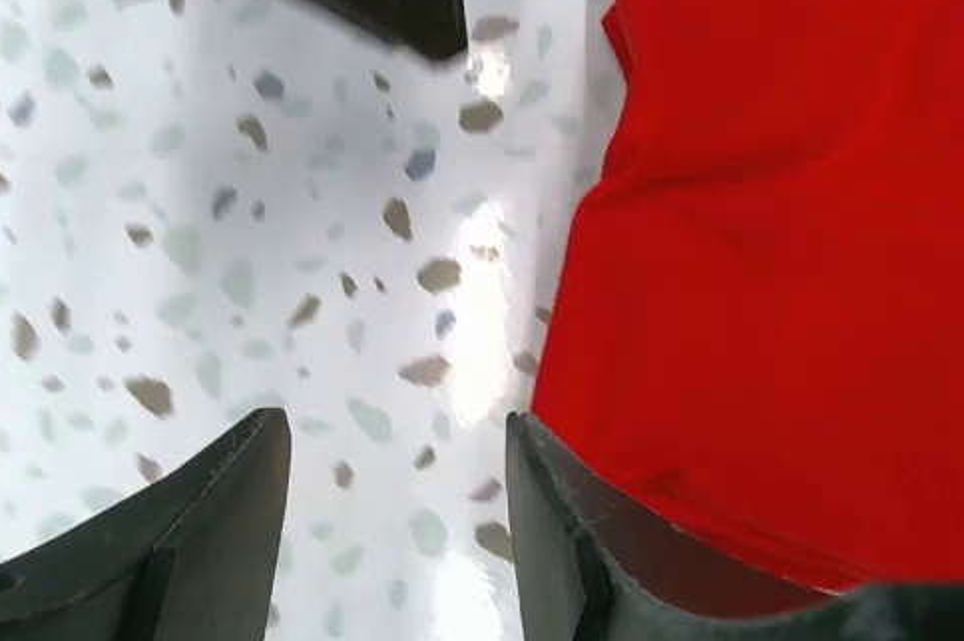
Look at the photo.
(1) Looking at the gripper, is the red t-shirt at <823, 213> off to its left or its right? Reply in plain English.
Solution: Right, I think.
(2) how far in front of the tool tip is the red t-shirt at <823, 213>, along the approach
[inches] Reply in plain English.
Solution: Approx. 4.9in.
